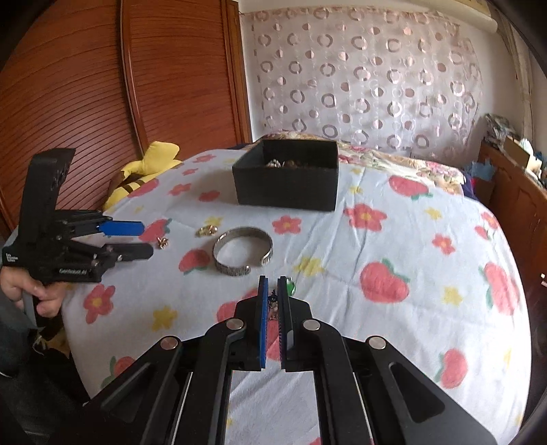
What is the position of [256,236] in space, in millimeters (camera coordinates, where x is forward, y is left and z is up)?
(228, 17, -6)

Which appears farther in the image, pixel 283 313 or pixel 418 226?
pixel 418 226

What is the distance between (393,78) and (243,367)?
2.13 meters

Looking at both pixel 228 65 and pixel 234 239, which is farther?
pixel 228 65

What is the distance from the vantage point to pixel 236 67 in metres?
1.06

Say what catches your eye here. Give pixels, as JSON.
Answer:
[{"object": "silver bangle", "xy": [243, 251]}, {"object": "green pendant", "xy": [290, 285]}, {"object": "wooden headboard", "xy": [103, 86]}, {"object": "gold ring", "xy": [206, 230]}]

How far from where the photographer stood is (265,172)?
0.24 m

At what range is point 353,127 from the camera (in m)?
1.76

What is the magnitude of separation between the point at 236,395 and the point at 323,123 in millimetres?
2204

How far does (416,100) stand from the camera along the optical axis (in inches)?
50.20

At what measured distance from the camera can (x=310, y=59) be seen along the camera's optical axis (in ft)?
4.88

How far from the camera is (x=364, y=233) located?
220 millimetres

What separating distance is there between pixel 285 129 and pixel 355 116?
774mm

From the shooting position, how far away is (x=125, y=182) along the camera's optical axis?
62.1 centimetres

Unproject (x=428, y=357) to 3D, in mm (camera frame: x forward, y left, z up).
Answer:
(104, -118, -96)

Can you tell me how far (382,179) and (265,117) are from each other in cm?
216.9

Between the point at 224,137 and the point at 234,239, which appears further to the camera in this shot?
the point at 224,137

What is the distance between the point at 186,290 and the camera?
17.8 centimetres
